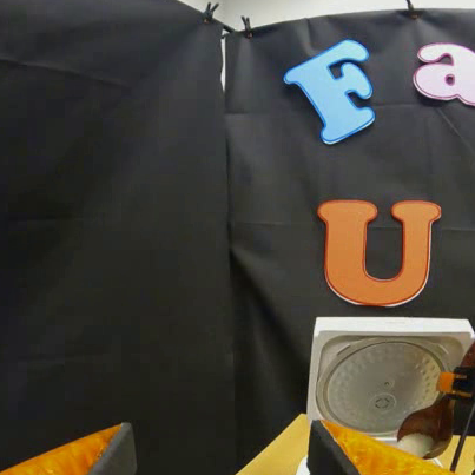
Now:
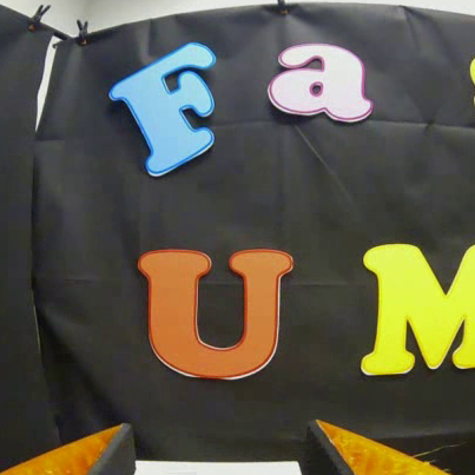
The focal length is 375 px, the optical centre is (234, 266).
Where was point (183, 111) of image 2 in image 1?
[348, 94]
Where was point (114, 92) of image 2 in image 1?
[288, 77]
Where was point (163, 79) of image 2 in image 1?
[328, 68]
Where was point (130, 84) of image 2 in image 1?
[300, 71]
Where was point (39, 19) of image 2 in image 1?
[210, 14]
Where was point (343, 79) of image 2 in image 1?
[469, 72]
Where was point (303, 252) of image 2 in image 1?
[447, 204]
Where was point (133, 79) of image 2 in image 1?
[303, 67]
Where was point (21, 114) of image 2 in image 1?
[210, 91]
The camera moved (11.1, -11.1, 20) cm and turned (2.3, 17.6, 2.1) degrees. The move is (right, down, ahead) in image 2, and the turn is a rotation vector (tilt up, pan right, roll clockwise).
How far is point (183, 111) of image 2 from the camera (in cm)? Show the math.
Same point in image 1: (348, 94)
Lens distortion: too large to triangulate
Estimated depth: about 73.3 cm
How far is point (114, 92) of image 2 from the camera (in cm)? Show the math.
Same point in image 1: (288, 77)
Lens distortion: too large to triangulate
Estimated depth: about 75.4 cm
